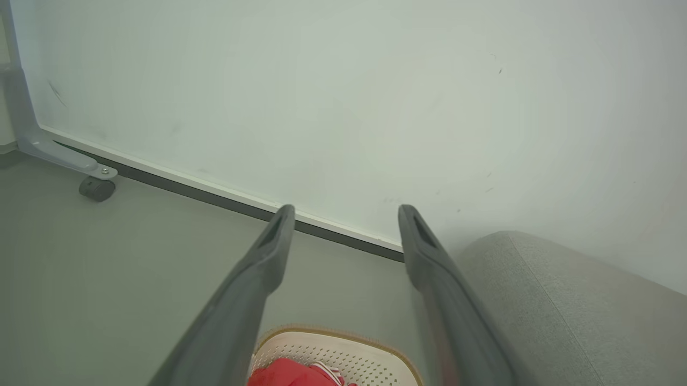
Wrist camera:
what depth is point column 59, row 213 at
Answer in mm. Digits only. 508
Out of point column 598, row 284 and point column 614, row 141, which is closer in? point column 598, row 284
I need the actual distance from point column 613, row 30 to point column 59, row 213, not the on-screen one. Answer in mm. Digits only. 1182
Point column 411, row 356 — depth (mm)? Digits only. 616
please estimate depth for point column 356, row 104
Answer in mm. Digits only. 553
What's the distance from my viewpoint to point column 394, row 329 (mm)? Digits only. 652
how far away is point column 613, row 30 from the camera in this shot
Answer in mm. Digits only. 466
what's the real distance point column 394, row 329 to point column 614, row 141
Answer in mm. Digits only. 716
